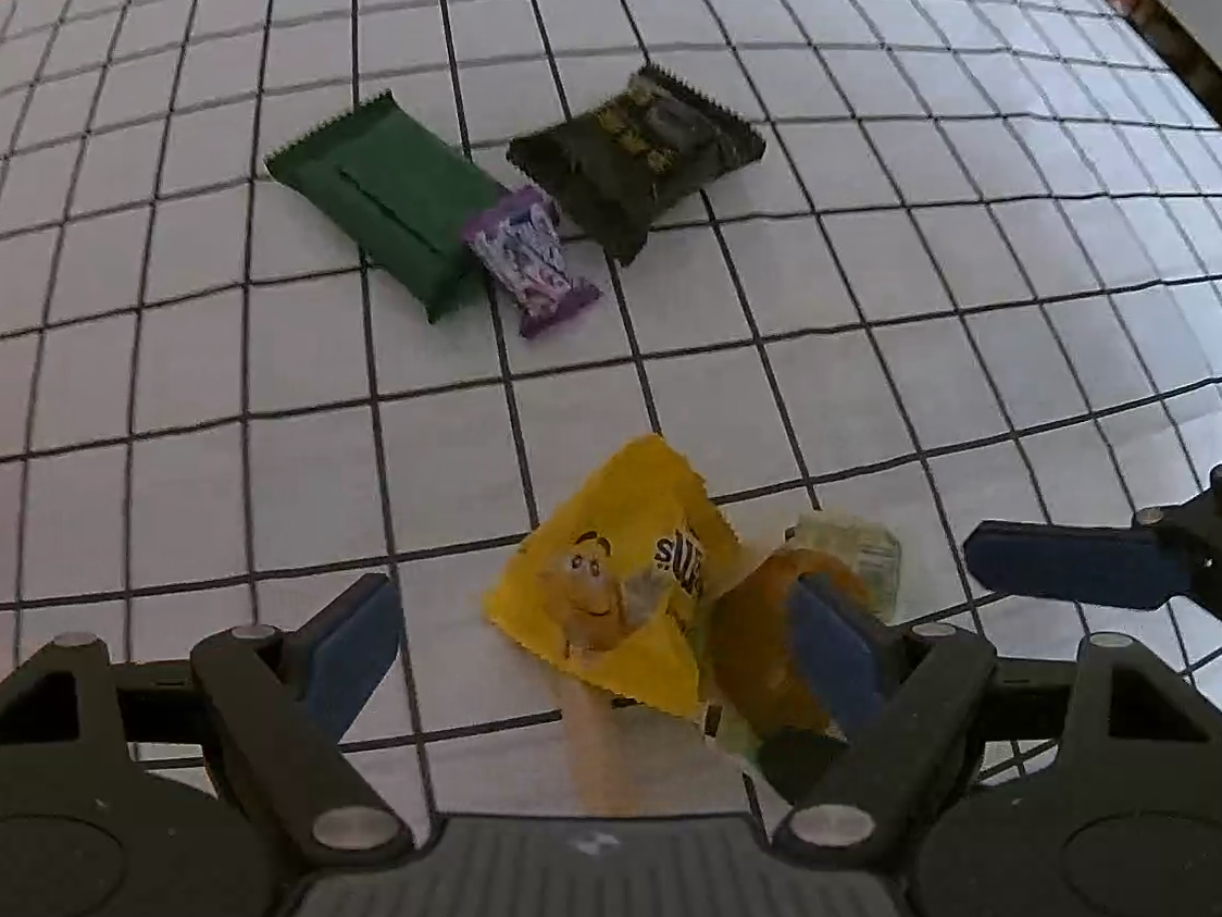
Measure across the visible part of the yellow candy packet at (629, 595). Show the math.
True span ≈ 5.2 cm
Edges: (578, 677), (702, 481)
Apparent span = √((702 − 578)² + (677 − 481)²) = 232 px
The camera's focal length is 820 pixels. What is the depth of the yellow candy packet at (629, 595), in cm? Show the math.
Depth = focal length × true span / apparent span = 820 × 5.2 / 232 = 18.4 cm
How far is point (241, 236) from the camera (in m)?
0.245
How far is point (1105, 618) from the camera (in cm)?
20.5
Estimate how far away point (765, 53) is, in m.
0.311
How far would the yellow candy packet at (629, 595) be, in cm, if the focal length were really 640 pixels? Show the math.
Depth = focal length × true span / apparent span = 640 × 5.2 / 232 = 14.3 cm
